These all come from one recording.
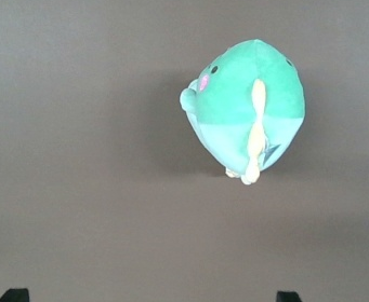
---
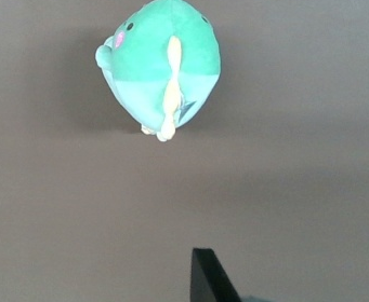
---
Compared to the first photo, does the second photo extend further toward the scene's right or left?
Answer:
Right.
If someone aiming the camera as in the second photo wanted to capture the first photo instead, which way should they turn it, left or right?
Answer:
Left.
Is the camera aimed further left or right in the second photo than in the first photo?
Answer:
Right.
